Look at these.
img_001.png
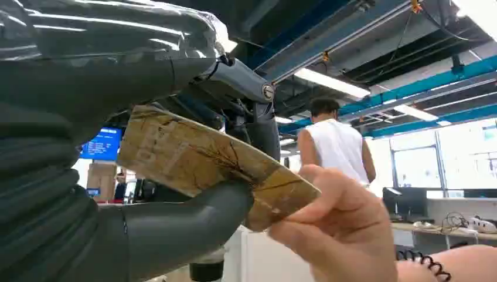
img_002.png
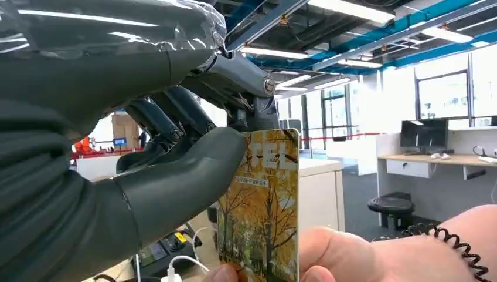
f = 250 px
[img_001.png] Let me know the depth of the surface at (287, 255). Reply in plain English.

42.7 cm, roughly.

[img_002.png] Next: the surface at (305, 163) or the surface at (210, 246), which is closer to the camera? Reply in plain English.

The surface at (305, 163), it seems.

